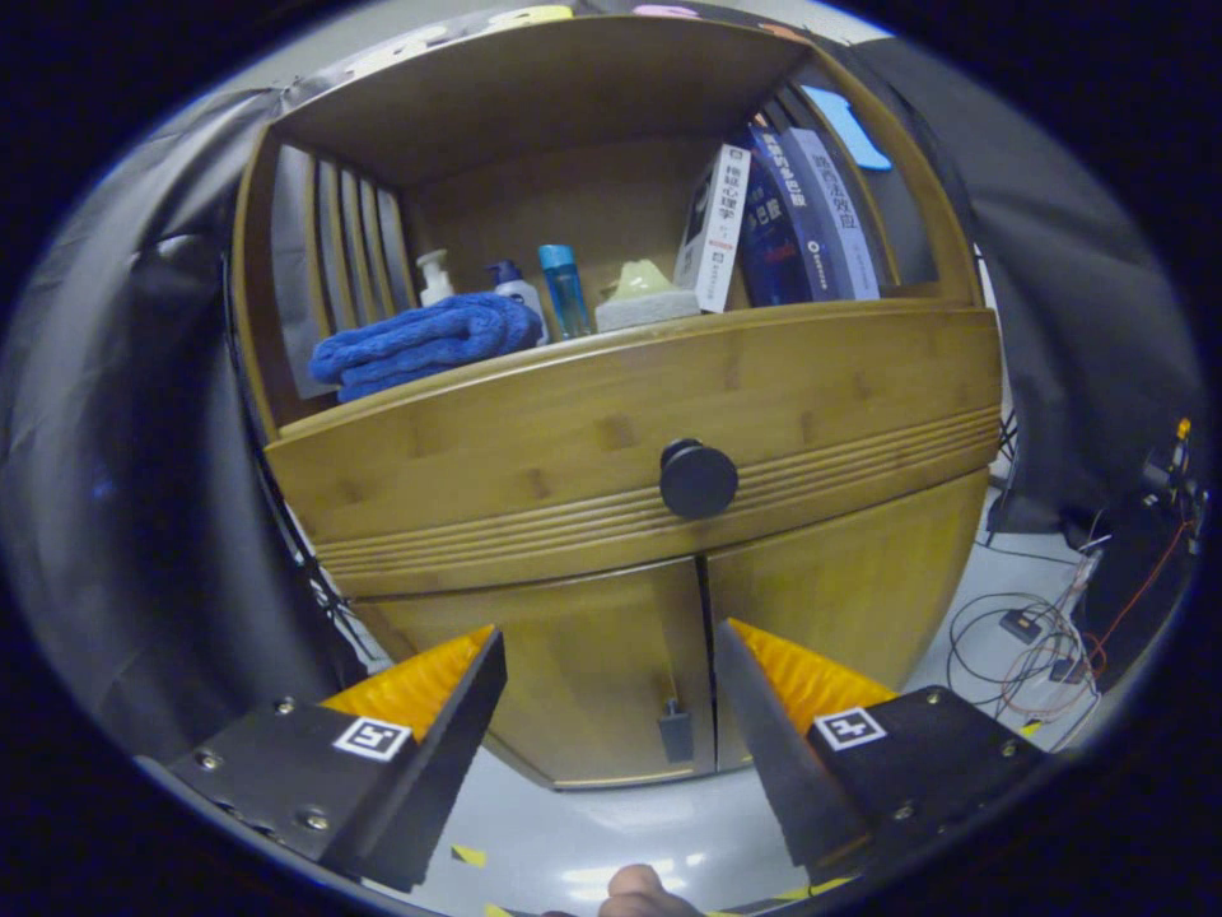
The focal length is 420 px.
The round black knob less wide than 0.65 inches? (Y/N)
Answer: N.
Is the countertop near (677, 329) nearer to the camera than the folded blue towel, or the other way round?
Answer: The countertop.
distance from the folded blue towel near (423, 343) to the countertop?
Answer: Roughly 6.9 inches.
